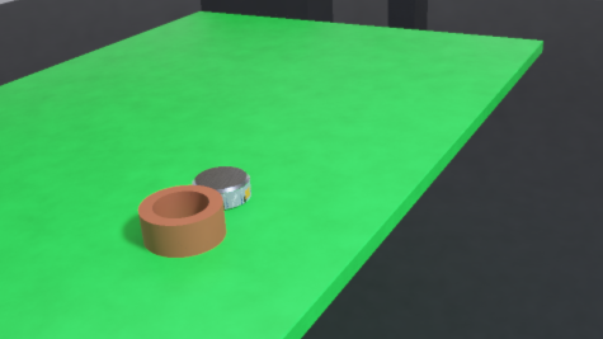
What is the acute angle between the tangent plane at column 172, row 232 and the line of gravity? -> 1°.
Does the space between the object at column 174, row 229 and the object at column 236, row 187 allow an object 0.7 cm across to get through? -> Yes.
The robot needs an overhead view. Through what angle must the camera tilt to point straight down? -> 64°.
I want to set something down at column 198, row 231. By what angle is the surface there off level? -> 90°.
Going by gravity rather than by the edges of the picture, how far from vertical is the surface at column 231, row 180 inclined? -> 88°.
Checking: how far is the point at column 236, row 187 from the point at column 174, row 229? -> 14.5 cm.
